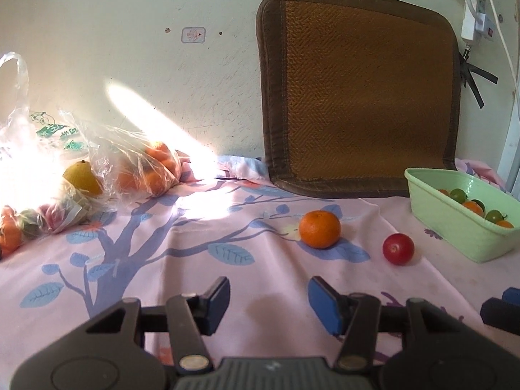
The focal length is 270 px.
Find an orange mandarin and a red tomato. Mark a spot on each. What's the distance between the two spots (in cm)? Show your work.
Orange mandarin: pixel (319, 228), depth: about 23.1 cm
Red tomato: pixel (398, 248), depth: about 21.4 cm
Difference in the image plane: about 7.1 cm
Depth difference = 23.1 - 21.4 = 1.7 cm
Straight-line distance = sqrt(difference in the image plane^2 + depth difference^2) = sqrt(7.1^2 + 1.7^2) = 7.3 cm
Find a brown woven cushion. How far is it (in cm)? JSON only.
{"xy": [357, 92], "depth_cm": 36.7}
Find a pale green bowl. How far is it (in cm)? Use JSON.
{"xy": [447, 216], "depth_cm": 25.0}
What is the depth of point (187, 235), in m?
0.241
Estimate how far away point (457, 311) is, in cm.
17.0
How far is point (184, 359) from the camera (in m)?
0.060
